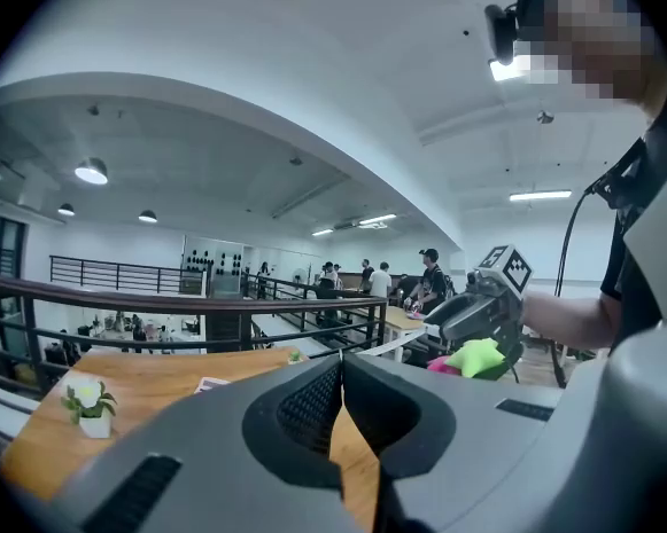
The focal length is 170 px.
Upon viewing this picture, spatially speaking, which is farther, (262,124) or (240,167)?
(240,167)

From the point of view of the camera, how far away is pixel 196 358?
57.8 cm

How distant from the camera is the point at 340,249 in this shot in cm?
634.4

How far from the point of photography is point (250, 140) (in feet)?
8.51

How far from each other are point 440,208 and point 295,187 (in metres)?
3.47

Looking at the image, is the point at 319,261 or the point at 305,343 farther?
the point at 319,261

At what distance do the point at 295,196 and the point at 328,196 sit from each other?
1.01m

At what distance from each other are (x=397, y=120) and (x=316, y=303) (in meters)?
2.52

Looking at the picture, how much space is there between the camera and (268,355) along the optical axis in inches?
29.55

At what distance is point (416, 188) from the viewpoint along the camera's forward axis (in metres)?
2.08

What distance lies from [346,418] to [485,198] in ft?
16.69

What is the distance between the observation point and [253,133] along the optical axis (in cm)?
242.4

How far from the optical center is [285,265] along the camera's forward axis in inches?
224.87

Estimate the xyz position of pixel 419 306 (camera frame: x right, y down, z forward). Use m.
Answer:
(1.165, 0.543, 2.161)

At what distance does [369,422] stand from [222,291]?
8.10 metres

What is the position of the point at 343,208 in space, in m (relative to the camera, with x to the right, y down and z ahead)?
(0.321, -1.849, 5.304)

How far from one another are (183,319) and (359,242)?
6190 millimetres

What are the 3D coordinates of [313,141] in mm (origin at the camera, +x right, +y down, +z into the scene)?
(-146, -919, 1115)

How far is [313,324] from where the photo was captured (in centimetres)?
261.1

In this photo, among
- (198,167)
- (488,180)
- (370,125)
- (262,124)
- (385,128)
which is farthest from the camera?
(198,167)

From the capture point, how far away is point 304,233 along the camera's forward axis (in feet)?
19.93

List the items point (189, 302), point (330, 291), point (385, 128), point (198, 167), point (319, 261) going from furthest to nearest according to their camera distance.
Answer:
point (319, 261) > point (198, 167) > point (330, 291) > point (385, 128) > point (189, 302)

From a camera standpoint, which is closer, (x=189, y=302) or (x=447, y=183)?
(x=189, y=302)
